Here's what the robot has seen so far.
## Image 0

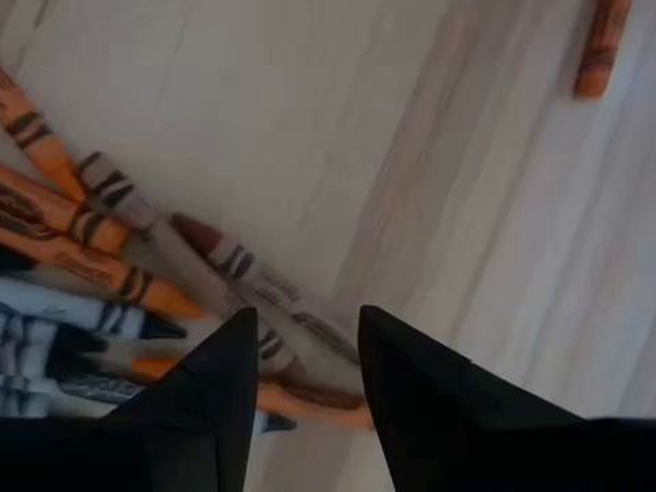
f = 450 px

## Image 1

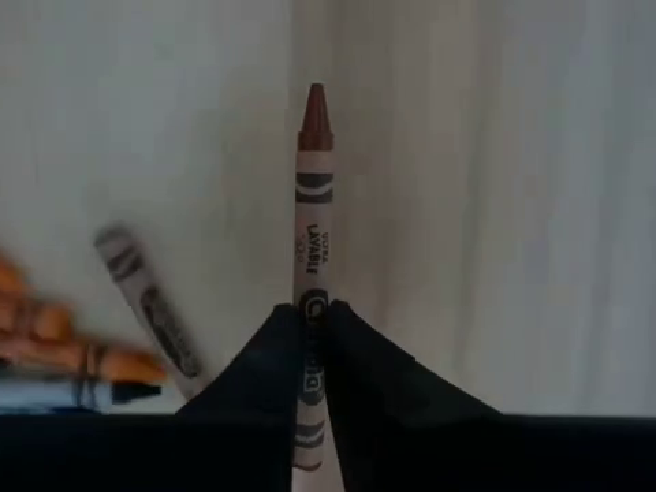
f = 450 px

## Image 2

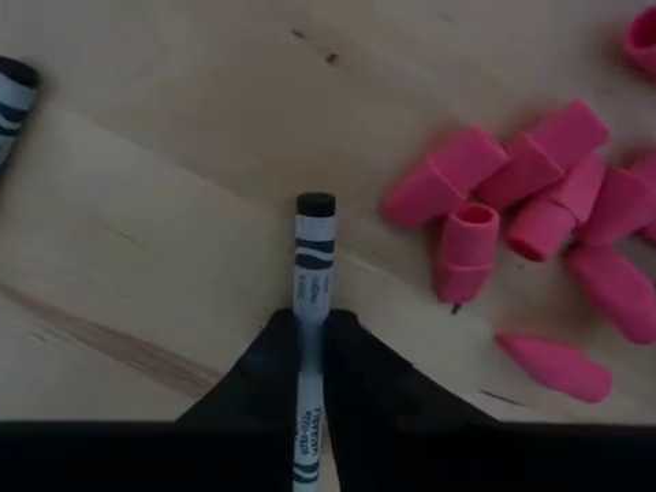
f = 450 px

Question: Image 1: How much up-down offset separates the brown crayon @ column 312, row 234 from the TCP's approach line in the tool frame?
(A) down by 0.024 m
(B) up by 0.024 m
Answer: (B)

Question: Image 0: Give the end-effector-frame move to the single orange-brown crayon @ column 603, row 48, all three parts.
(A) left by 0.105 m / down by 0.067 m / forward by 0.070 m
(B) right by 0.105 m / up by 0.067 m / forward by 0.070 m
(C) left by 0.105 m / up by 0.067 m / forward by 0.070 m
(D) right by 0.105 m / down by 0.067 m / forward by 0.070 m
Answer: (B)

